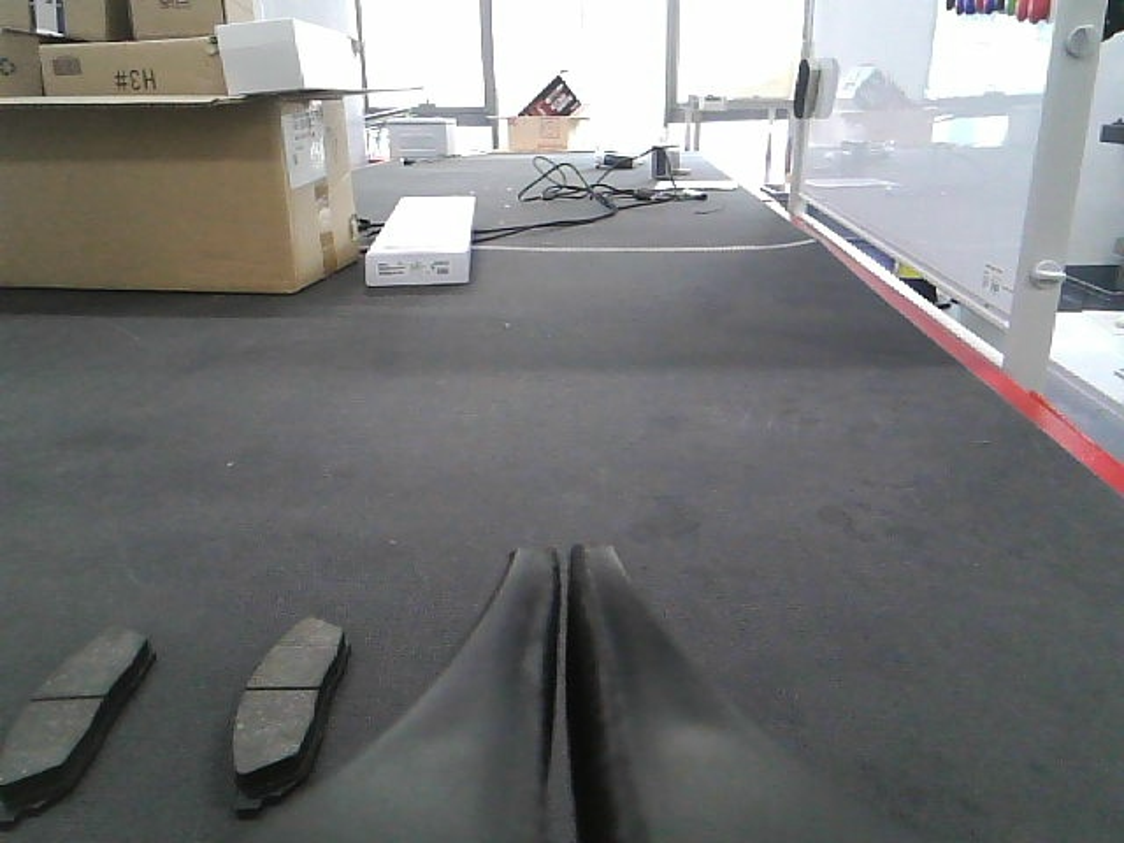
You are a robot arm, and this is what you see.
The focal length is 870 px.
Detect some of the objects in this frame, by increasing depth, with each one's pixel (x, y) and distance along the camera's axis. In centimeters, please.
- flat white box: [269, 55], 104.6 cm
- large brown cardboard box: [255, 195], 111.9 cm
- large brown cardboard box: [180, 65], 114.5 cm
- flat white box: [425, 239], 126.8 cm
- black cable: [554, 181], 237.6 cm

